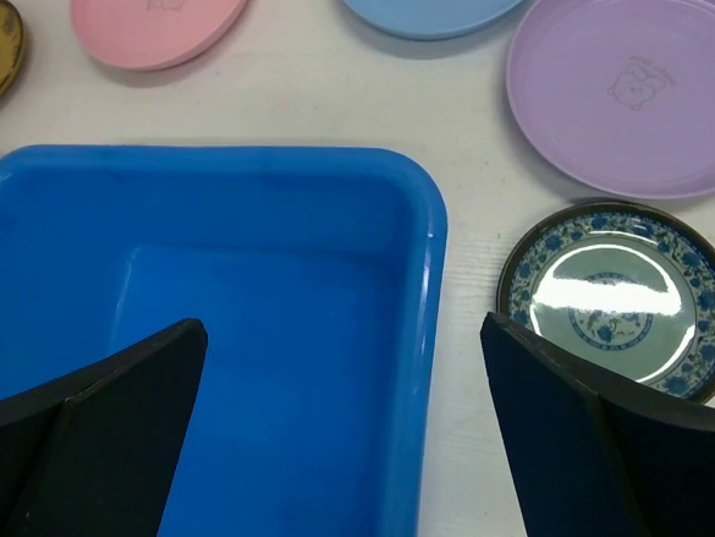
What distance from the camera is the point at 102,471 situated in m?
0.09

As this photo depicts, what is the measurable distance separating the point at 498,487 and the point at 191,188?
0.28 meters

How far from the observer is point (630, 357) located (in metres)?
0.32

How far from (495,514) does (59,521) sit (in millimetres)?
303

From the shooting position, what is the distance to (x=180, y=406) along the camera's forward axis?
0.423 ft

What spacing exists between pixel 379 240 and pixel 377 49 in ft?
0.63

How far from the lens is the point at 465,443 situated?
1.089ft

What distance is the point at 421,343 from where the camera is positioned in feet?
0.76

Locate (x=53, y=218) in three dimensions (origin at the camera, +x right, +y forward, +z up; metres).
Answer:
(-0.220, 0.347, 0.036)

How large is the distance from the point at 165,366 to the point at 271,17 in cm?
42.2

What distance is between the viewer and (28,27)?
0.52 metres

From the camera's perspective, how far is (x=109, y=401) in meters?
0.09

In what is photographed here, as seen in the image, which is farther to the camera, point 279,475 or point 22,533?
point 279,475

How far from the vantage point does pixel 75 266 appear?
372 millimetres

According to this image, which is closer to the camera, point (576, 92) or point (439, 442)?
point (439, 442)

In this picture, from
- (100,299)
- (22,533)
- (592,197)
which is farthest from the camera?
(100,299)

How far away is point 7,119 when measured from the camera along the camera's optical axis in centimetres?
49.6

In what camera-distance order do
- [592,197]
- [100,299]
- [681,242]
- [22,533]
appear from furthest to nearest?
[100,299], [592,197], [681,242], [22,533]

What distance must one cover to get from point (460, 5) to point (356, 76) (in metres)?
0.10

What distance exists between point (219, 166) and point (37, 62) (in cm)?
37.8

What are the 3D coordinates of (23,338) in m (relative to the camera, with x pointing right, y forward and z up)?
(-0.235, 0.338, -0.049)

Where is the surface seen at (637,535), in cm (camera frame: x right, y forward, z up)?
(4.1, 7.0, -3.9)

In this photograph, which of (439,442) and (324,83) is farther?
(324,83)
